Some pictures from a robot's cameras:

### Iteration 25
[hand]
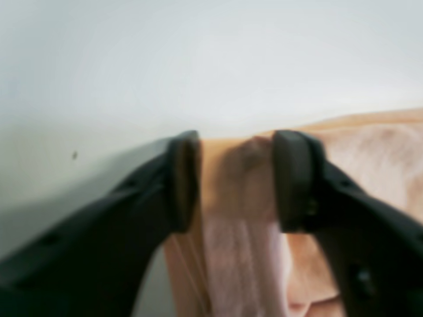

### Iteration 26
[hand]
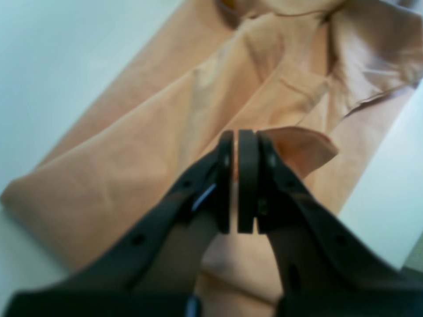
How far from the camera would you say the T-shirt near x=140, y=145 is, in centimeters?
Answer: Maybe 17.0 cm.
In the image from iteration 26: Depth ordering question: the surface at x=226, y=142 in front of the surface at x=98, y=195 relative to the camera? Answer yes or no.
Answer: Yes
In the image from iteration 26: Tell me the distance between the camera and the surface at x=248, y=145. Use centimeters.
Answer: It's 10.1 cm away.
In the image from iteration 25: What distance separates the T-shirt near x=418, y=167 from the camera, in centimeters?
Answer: Roughly 10.3 cm from the viewpoint.
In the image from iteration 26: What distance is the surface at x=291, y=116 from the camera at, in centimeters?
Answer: 17.2 cm from the camera.
